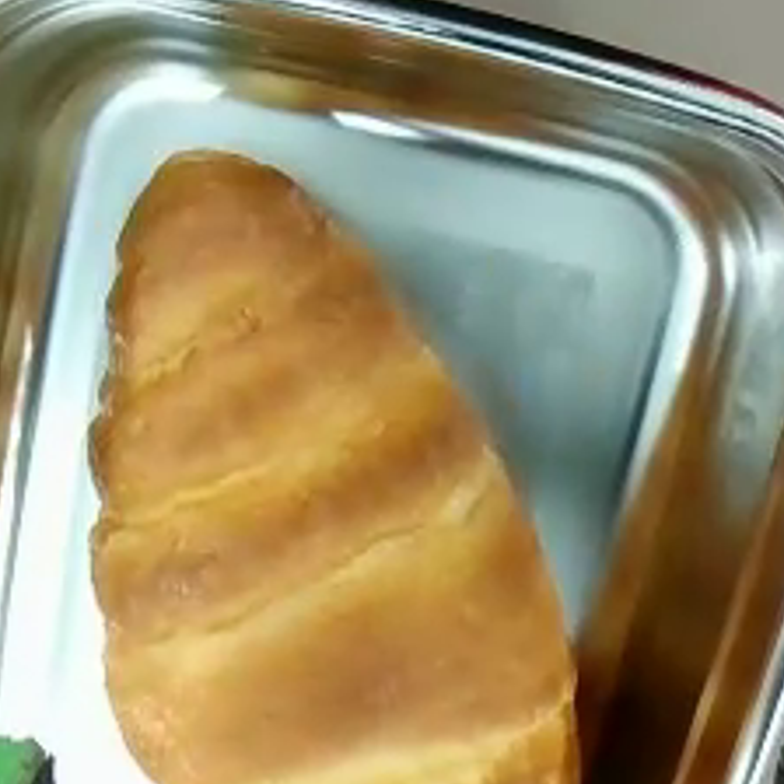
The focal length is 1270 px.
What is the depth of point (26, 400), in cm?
19.7
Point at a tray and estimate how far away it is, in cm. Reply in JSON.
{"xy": [645, 271], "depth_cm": 19.6}
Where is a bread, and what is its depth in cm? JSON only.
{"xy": [334, 624], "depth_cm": 16.4}
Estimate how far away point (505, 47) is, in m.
0.139
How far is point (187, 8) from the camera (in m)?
0.150
